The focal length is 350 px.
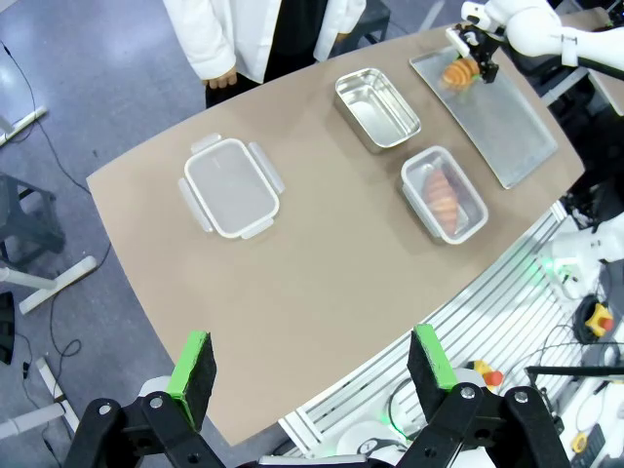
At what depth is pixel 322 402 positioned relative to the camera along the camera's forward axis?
0.730 m

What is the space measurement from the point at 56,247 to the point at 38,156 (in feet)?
1.844

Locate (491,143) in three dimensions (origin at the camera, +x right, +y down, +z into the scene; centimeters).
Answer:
(45.4, -24.1, 79.1)

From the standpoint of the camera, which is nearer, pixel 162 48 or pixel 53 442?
pixel 53 442

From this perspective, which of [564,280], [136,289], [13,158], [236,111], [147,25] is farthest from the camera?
[147,25]

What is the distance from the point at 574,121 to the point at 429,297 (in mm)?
2018

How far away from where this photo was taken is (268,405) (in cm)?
58.1

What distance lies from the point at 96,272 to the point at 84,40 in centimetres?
149.6

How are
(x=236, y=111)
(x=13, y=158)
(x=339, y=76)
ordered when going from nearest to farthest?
(x=236, y=111) < (x=339, y=76) < (x=13, y=158)

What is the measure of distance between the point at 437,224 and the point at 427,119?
11.40 inches

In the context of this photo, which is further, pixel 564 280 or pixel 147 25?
pixel 147 25

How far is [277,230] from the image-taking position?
2.152ft

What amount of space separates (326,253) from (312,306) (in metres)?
0.102

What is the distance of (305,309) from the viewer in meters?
0.630

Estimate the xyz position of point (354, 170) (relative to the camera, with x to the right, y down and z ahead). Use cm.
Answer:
(8.7, -14.1, 70.9)

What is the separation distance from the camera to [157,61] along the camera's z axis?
5.486 ft

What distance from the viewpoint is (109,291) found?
1.376 m

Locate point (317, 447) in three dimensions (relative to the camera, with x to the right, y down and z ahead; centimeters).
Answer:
(1.3, 46.8, 70.3)

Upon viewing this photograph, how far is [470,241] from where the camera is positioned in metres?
0.717

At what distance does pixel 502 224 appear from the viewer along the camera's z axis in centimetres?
74.1

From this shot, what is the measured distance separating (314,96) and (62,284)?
1341 mm

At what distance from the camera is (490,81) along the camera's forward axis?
2.487ft

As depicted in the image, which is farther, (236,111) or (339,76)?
(339,76)
